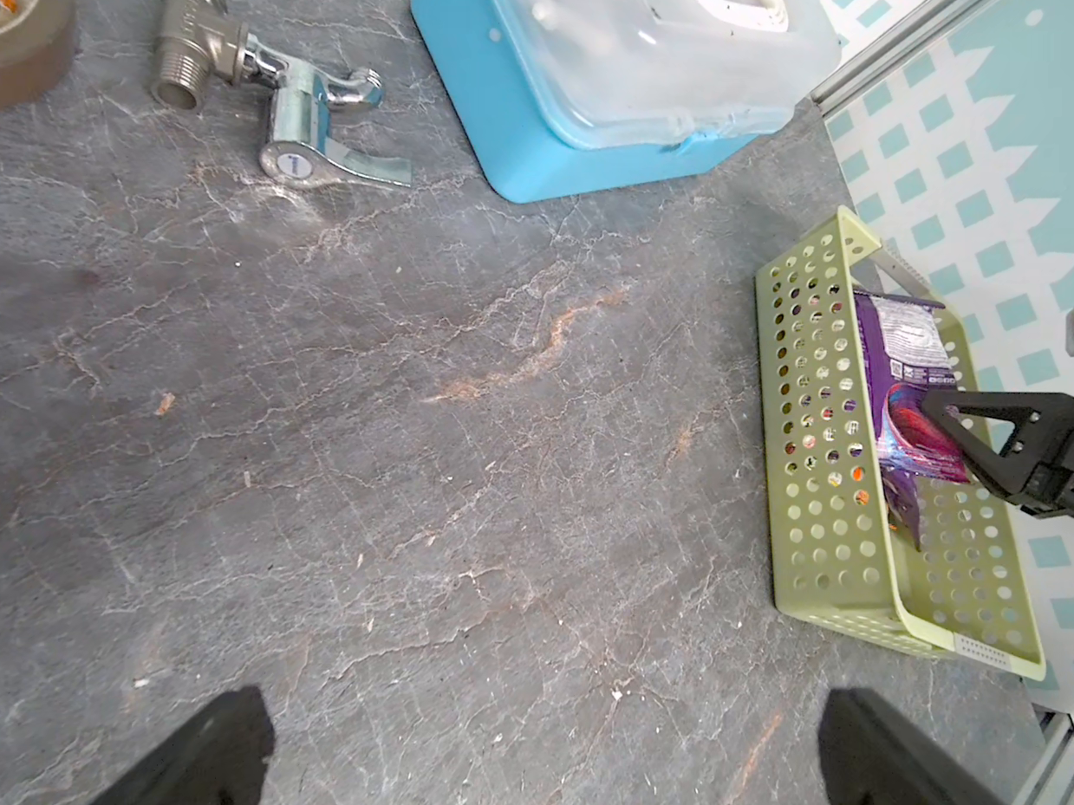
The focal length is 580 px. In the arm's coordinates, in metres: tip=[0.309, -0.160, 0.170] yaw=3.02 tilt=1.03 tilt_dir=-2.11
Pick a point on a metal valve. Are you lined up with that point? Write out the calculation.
Metal valve: at (205, 44)
Going straight down, the gripper lands at: (290, 704)
Error right in the picture ≈ -0.083 m
Error up in the picture ≈ 0.240 m
Picture right, in the arm's axes = (cos(yaw), sin(yaw)) = (cos(3.02), sin(3.02)) = (-0.993, 0.121)
Picture up, in the arm's axes = (-sin(yaw), cos(yaw)) = (-0.121, -0.993)
Move = error right × picture right + error up × picture up = -0.083 × (-0.993, 0.121) + 0.240 × (-0.121, -0.993) = (0.053, -0.248) m
Target = tip + move = (0.309, -0.160) + (0.053, -0.248) = (0.362, -0.408) m
Length of the move = √(0.053² + (-0.248)²) = 0.254 m
Lined up (within 0.02 m)? 0.254 ≥ 0.02, so no
